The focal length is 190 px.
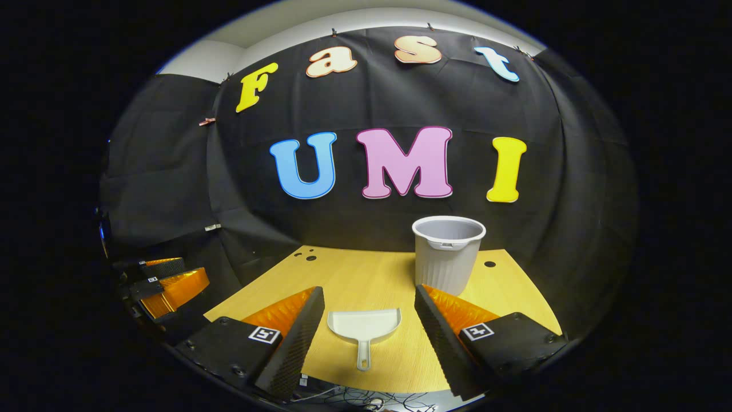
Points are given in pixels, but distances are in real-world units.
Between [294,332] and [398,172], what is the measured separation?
1.979ft

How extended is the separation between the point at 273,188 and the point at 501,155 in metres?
0.931

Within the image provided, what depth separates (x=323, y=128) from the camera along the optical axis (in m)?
0.615

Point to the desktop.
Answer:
(360,274)

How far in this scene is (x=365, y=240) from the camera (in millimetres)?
738

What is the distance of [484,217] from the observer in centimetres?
59.7

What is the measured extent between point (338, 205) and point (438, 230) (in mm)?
389

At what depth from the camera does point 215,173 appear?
689 mm

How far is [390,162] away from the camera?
60.6cm

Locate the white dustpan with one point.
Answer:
(364, 326)

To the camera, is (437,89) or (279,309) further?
(437,89)

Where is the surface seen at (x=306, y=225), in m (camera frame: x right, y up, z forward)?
(-0.267, -0.073, 0.771)

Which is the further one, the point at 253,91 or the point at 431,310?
the point at 253,91

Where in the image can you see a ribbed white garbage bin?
(446,253)

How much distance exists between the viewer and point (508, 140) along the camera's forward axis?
1.531ft

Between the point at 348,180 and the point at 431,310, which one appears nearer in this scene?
the point at 431,310

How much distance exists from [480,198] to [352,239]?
1.763 ft

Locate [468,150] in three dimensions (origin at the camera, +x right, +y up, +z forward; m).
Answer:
(0.352, 0.235, 0.532)

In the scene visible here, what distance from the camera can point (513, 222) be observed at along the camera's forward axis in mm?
565

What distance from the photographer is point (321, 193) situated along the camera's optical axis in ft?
2.290
